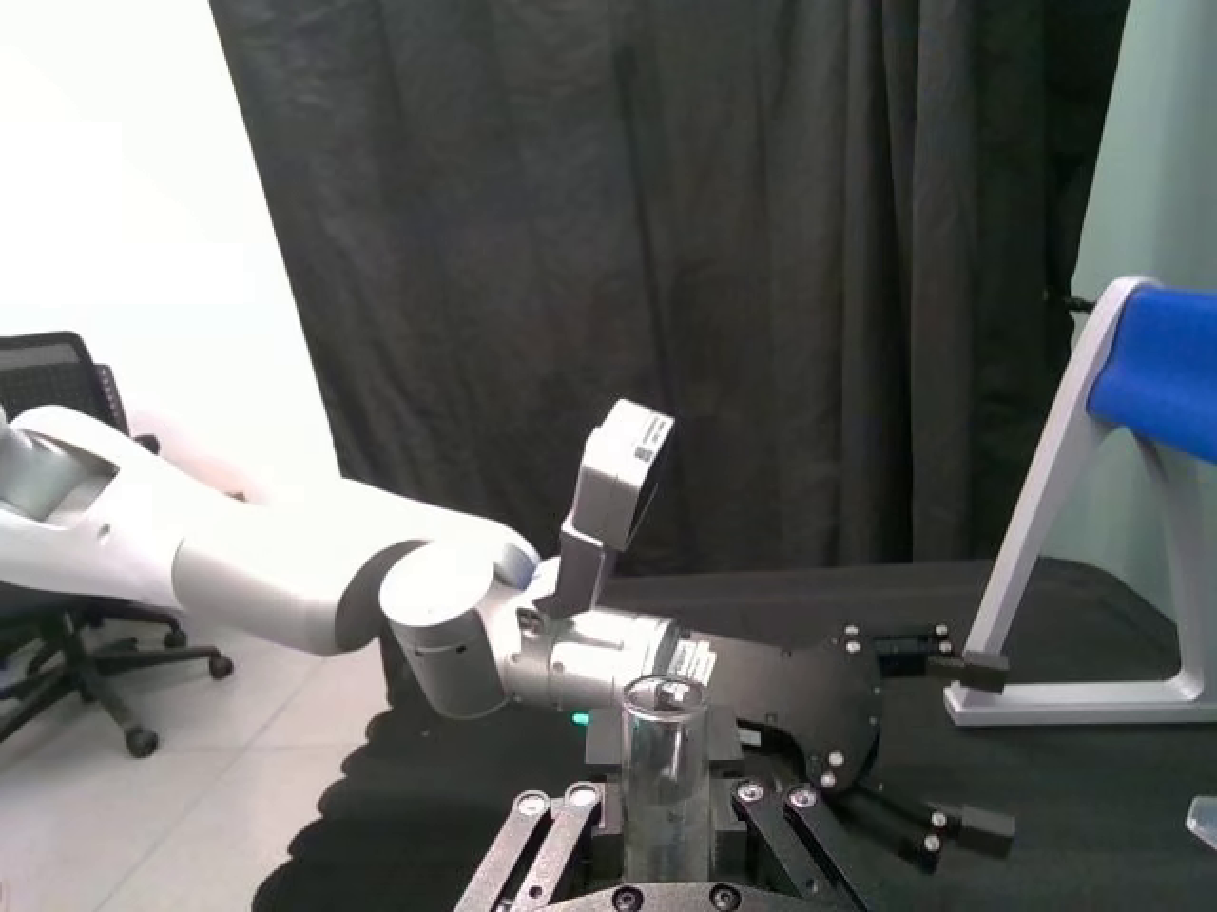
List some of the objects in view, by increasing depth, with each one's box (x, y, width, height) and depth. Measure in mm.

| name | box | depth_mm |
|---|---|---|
| clear plastic object | [622, 676, 89, 208] | 128 |
| black curtain | [211, 0, 917, 572] | 981 |
| black office chair | [0, 332, 234, 424] | 1959 |

